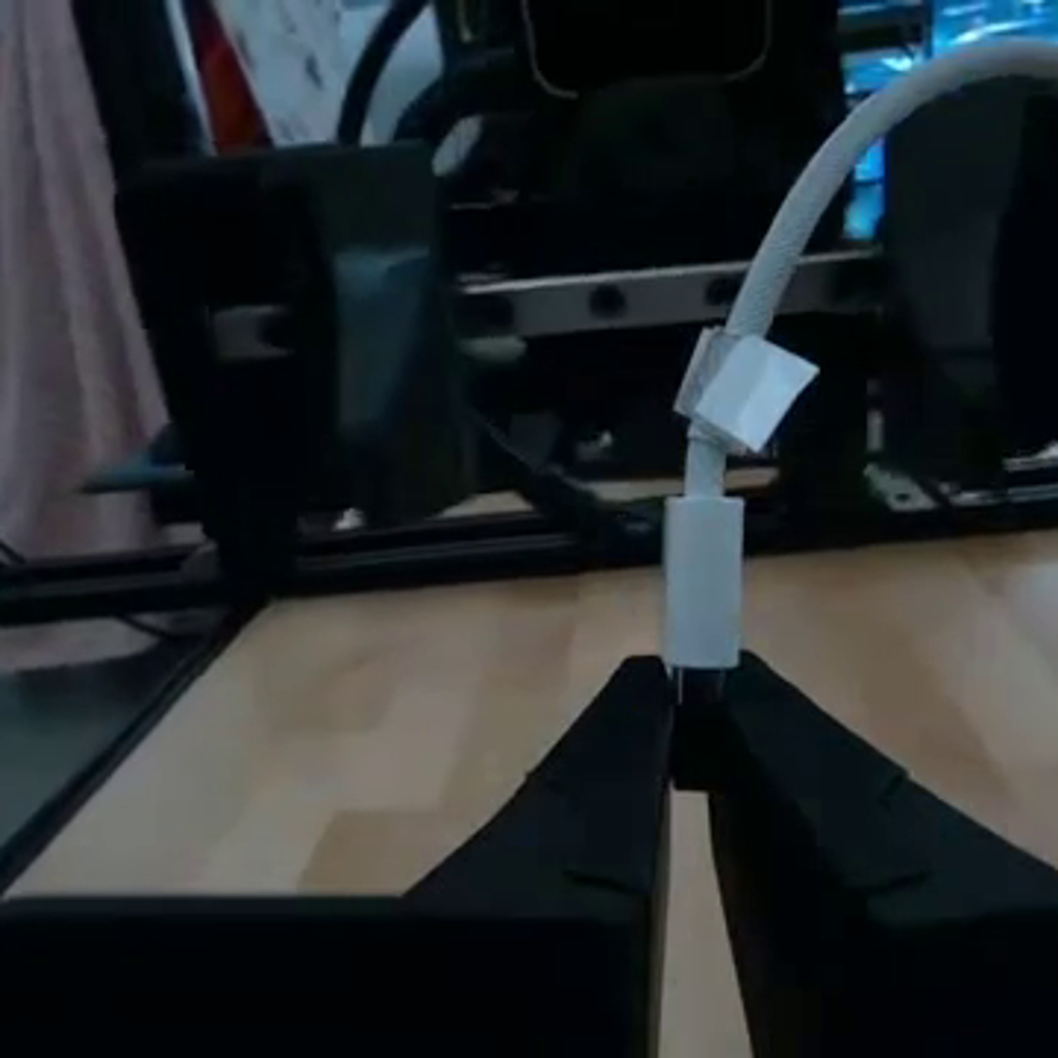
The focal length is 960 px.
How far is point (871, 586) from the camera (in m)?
0.529
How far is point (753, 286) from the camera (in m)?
0.100
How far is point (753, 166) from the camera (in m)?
0.179
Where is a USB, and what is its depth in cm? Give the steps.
Location: (706, 559)
Edge pixels: (702, 495), (702, 668)
Apparent size = 668 − 495 = 173 px
True size ≈ 1.8 cm
Depth = focal length × true size ÷ apparent size = 960 × 1.8 ÷ 173 = 10.0 cm
